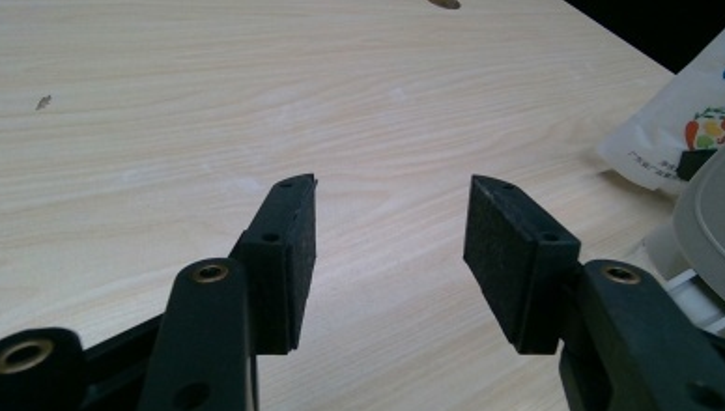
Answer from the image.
the bag seen at (688, 116) range from camera: 11 inches
true distance the bag seen at (688, 116) to the surface at (619, 320): 12 inches
nearer of the surface at (546, 159) and the surface at (92, 176): The surface at (92, 176)
